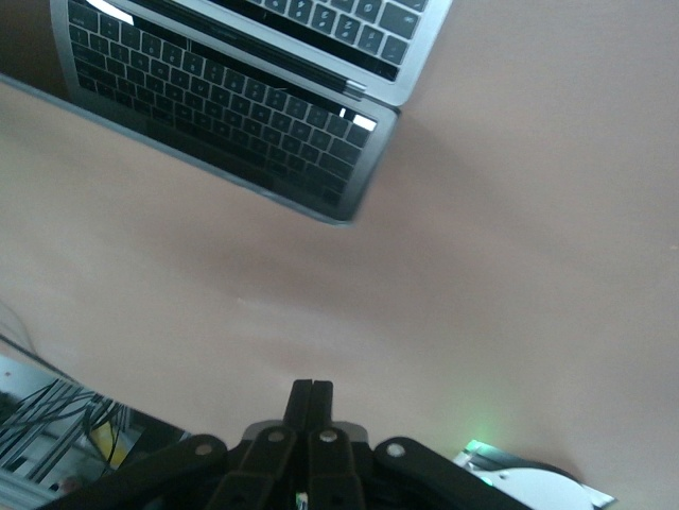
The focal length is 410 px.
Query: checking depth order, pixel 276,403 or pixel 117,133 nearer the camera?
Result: Closer: pixel 117,133
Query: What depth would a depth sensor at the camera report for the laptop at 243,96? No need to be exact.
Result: Roughly 34 cm.
